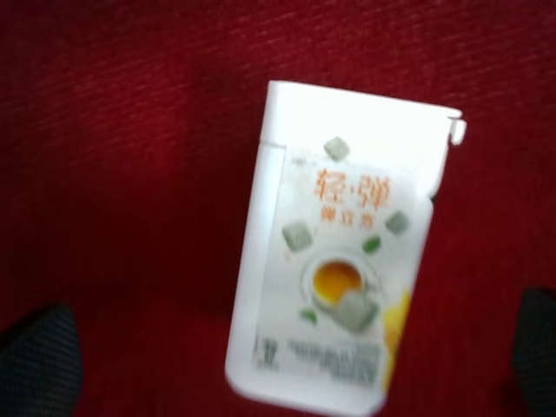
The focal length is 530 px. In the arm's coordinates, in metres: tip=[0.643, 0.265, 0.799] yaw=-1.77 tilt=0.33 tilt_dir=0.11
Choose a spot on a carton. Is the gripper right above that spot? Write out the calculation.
Carton: at (339, 252)
Going straight down, the gripper lands at: (298, 324)
Error right in the picture ≈ 0.010 m
Error up in the picture ≈ 0.017 m
Picture right, in the arm's axes = (cos(yaw), sin(yaw)) = (cos(-1.77), sin(-1.77)) = (-0.198, -0.980)
Picture up, in the arm's axes = (-sin(yaw), cos(yaw)) = (0.980, -0.198)
Move = error right × picture right + error up × picture up = 0.010 × (-0.198, -0.980) + 0.017 × (0.980, -0.198) = (0.015, -0.013) m
New position = tip + move = (0.643, 0.265) + (0.015, -0.013) = (0.658, 0.252) m
Distance to move = √(0.015² + (-0.013)²) = 0.01985 m
Lined up (within 0.02 m)? 0.01985 < 0.02, so yes
